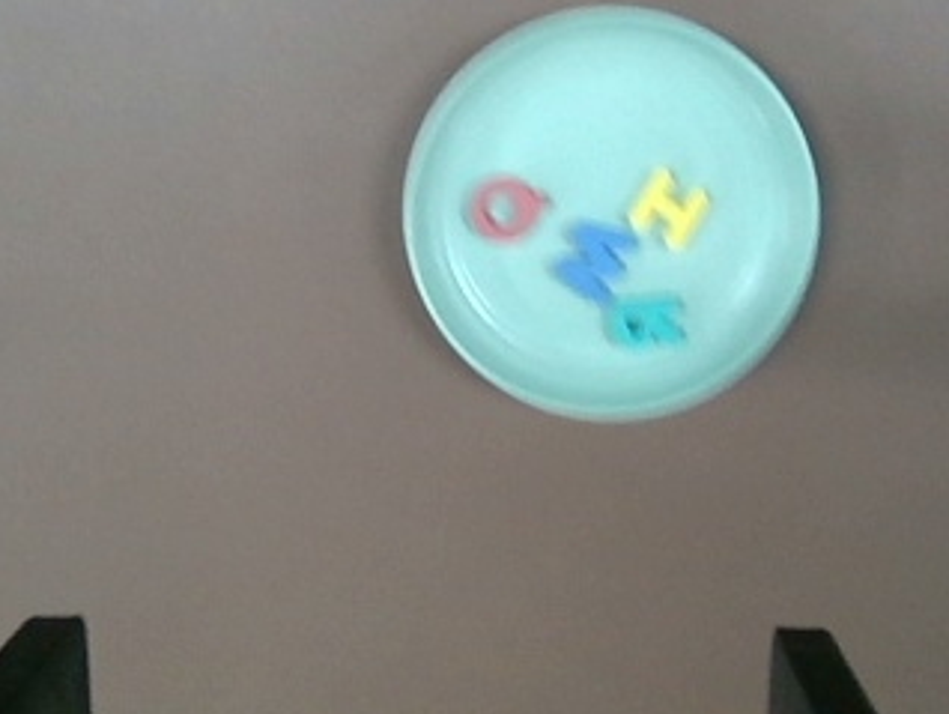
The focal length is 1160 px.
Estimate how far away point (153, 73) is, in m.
0.58
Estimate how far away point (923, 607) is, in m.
0.62
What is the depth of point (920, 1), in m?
0.56
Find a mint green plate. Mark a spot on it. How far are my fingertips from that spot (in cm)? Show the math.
Where the fingertips would meet: pixel (432, 686), depth: about 16.4 cm
Mint green plate: pixel (610, 210), depth: about 58.0 cm
Ahead = object depth - fingertip depth = 58.0 - 16.4 = 41.6 cm
Right of the fingertips: about 6.3 cm
Down from the fingertips: about -8.1 cm
Straight-line distance = sqrt(ahead^2 + right^2 + down^2) = sqrt(41.6^2 + 6.3^2 + (-8.1)^2) = 42.8 cm
